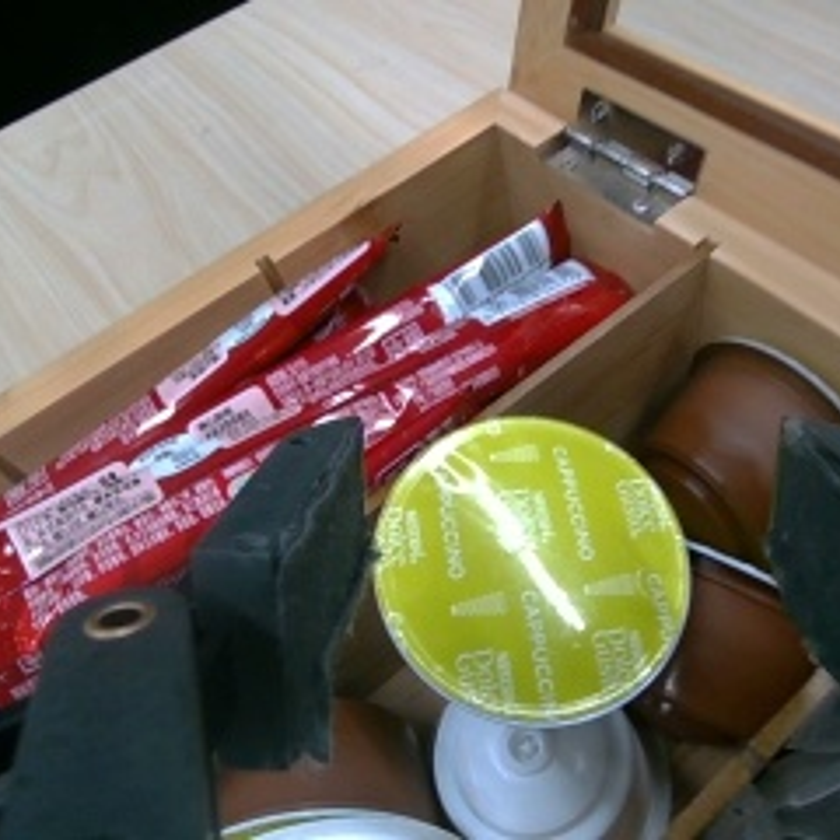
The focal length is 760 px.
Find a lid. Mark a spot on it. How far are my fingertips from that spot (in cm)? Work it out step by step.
Where the fingertips would meet: pixel (562, 463), depth ≈ 11.2 cm
Lid: pixel (533, 568), depth ≈ 12.5 cm
Forward = object depth - fingertip depth = 12.5 - 11.2 = 1.3 cm
Right of the fingertips ≈ -0.4 cm
Down from the fingertips ≈ 1.8 cm
Total distance = √(forward² + right² + down²) = √(1.3² + (-0.4)² + 1.8²) = 2.3 cm
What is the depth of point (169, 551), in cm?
12.9
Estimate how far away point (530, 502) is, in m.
0.13
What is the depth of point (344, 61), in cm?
35.9
